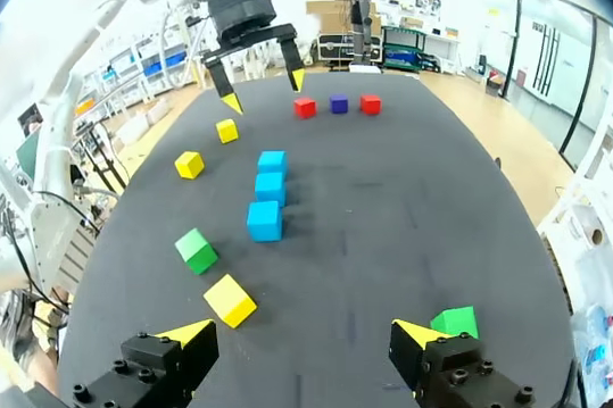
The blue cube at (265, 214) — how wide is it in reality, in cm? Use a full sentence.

The blue cube at (265, 214) is approximately 3.4cm in width.

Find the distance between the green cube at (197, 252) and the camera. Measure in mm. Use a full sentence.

The green cube at (197, 252) has a depth from the camera of 215mm.

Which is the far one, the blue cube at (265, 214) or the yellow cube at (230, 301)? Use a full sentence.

Of the two, the blue cube at (265, 214) and the yellow cube at (230, 301), the farther is the blue cube.

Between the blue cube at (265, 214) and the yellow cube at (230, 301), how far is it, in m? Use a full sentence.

As the crow flies, the yellow cube at (230, 301) to the blue cube at (265, 214) is 0.094m.

